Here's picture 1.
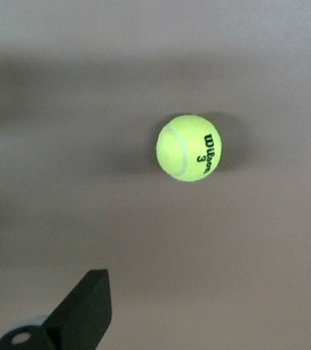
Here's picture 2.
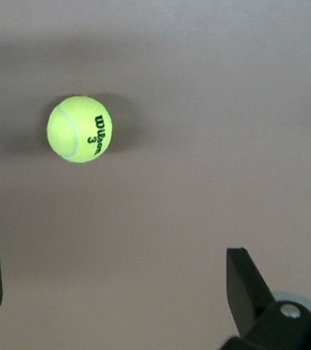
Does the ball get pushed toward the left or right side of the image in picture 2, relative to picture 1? left
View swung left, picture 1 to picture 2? no
